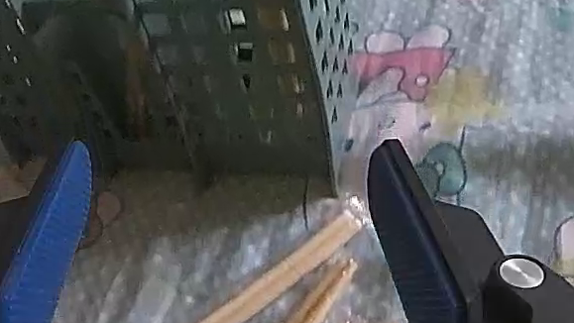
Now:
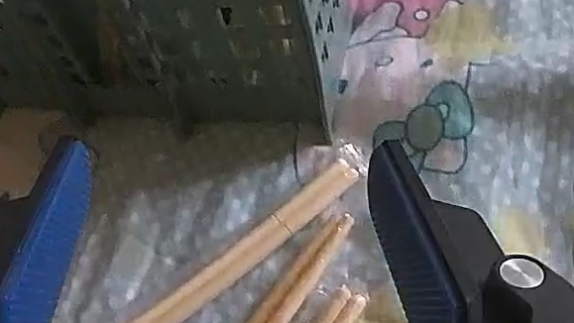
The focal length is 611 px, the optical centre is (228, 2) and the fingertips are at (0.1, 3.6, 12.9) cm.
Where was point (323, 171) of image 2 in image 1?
[330, 222]
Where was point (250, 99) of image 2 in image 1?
[264, 155]
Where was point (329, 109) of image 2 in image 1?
[336, 166]
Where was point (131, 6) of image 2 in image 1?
[161, 70]
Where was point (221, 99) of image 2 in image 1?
[238, 154]
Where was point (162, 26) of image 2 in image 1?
[188, 88]
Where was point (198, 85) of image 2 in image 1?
[217, 141]
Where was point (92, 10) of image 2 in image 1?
[122, 71]
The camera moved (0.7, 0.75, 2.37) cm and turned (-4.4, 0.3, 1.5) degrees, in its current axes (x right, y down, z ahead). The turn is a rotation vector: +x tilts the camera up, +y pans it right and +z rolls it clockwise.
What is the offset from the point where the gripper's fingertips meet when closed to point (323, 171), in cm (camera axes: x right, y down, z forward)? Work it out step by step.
Match in image 1: (330, 222)
Lens distortion: too large to triangulate
Depth by eye ≈ 20.0 cm
Right of the camera ≈ 3.2 cm
Down from the camera ≈ 5.8 cm
Offset = (right, down, depth) - fingertips = (3.2, 5.8, 20.0) - (0.1, 3.6, 12.9) = (3.1, 2.2, 7.1) cm
Between the fingers? no
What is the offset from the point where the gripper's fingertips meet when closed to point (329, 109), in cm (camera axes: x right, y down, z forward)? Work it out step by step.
Match in image 1: (336, 166)
Lens distortion: small
Without the rotation = (336, 166) rotated by (4.4, -0.3, -1.5) degrees = (334, 114)
Parallax in x = 334 - 329 = 5 px, too small to triangulate
Depth by eye ≈ 20.9 cm
Right of the camera = (x - centre x) * depth / focal length = (329 - 228) * 20.9 / 611 = 3.5 cm
Down from the camera = (y - centre y) * depth / focal length = (109 - 2) * 20.9 / 611 = 3.7 cm
Offset = (right, down, depth) - fingertips = (3.5, 3.7, 20.9) - (0.1, 3.6, 12.9) = (3.4, 0.1, 8.0) cm
Between the fingers? no
